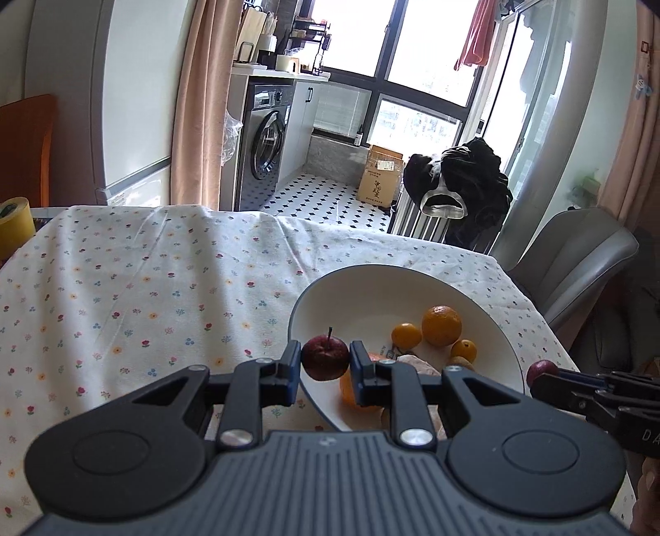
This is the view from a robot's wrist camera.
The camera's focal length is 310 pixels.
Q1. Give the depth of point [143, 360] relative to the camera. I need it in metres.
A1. It's roughly 0.20 metres from the lens.

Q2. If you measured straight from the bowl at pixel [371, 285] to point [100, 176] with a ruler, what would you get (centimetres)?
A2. Just about 82 centimetres.

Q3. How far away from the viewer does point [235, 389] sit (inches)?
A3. It's 3 inches away.

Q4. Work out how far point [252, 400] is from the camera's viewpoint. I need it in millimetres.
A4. Around 75 millimetres.

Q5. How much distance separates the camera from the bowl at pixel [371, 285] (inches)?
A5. Roughly 11 inches.

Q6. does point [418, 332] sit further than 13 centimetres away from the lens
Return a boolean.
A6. true

